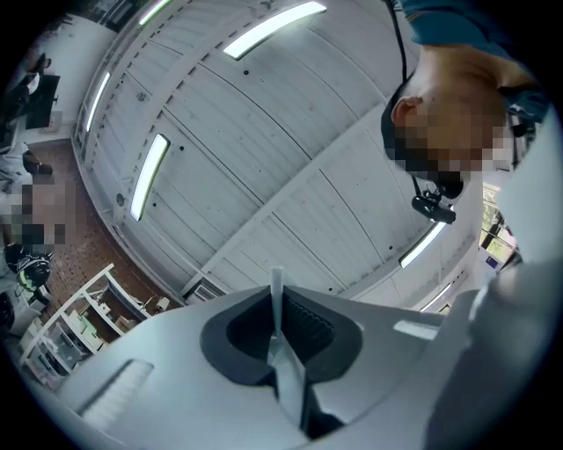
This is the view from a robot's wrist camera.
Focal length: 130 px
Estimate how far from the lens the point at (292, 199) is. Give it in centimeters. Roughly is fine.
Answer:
154 cm
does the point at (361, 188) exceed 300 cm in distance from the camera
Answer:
no
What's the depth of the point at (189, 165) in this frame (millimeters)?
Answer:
1419 mm
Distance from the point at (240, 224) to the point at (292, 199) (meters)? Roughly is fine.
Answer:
0.73 m
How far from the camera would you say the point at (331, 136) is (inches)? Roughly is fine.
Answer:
49 in
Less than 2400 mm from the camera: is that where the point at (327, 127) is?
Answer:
yes
